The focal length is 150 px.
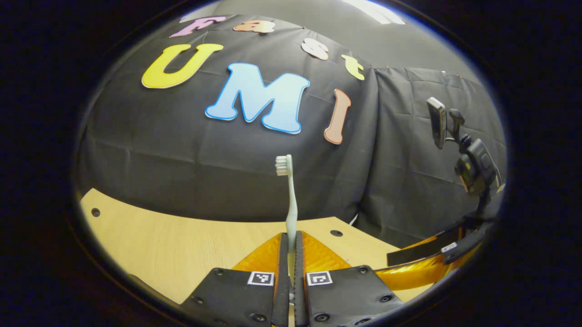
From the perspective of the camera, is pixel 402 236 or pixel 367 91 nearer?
pixel 402 236

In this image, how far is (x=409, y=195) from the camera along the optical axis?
69.0 centimetres

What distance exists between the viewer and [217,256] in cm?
29.1

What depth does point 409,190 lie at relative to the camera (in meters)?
0.698

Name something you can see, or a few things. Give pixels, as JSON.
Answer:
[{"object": "pale toothbrush", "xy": [291, 204]}]

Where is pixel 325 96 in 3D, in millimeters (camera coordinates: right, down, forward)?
(196, -499, 744)

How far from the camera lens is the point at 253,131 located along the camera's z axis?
23.70 inches

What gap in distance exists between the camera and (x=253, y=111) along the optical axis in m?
0.576

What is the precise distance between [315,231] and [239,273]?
2.005 ft

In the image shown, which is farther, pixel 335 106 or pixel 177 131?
pixel 335 106

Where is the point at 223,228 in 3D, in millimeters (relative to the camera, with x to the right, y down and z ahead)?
(-248, 236, 444)

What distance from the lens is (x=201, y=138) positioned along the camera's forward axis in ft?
1.602

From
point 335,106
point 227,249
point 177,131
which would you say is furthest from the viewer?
point 335,106

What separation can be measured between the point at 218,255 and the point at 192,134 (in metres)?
0.498

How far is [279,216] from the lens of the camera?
29.33 inches

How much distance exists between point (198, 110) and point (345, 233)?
2.955 feet

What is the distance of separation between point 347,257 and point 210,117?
31.34 inches

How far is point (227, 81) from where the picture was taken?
0.481 metres
